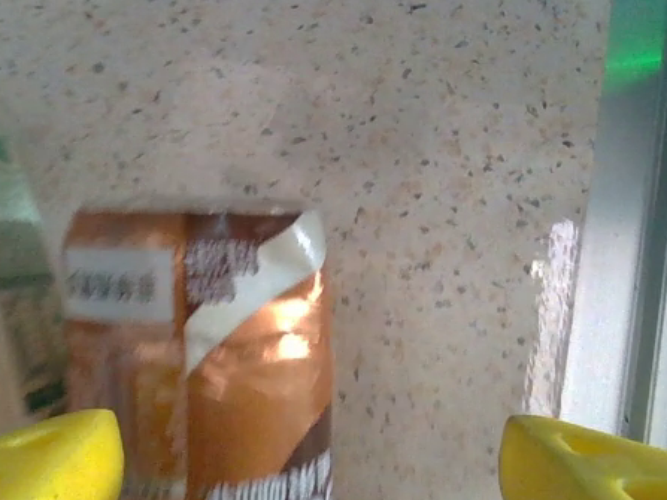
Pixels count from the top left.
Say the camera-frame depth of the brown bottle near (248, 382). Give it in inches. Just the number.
4.4
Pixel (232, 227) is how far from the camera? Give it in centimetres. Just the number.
11.2
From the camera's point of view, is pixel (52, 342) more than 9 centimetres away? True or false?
True.
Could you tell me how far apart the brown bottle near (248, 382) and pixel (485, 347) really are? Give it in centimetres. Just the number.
8.2
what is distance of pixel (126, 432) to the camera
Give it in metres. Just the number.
0.109
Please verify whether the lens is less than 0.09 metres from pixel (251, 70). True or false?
False.
